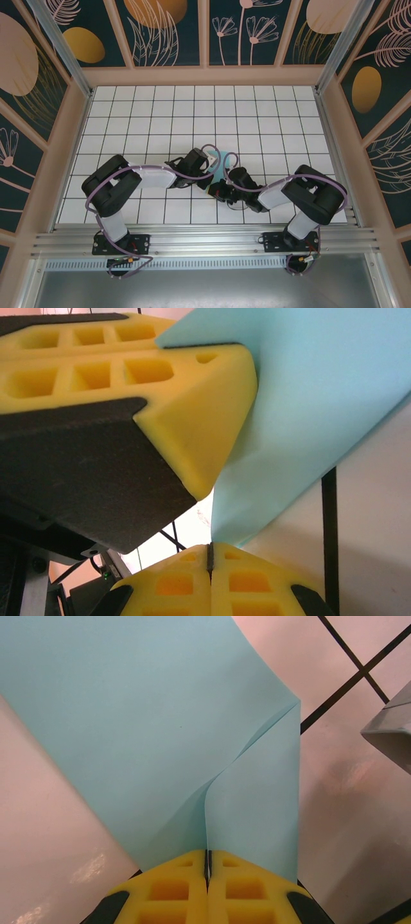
(1) how much do we shift the wrist sideways to center the fingers on the glossy tiles at (x=90, y=865)
Answer in centimeters. Just the number. Positive means left.
Solution: +4.0
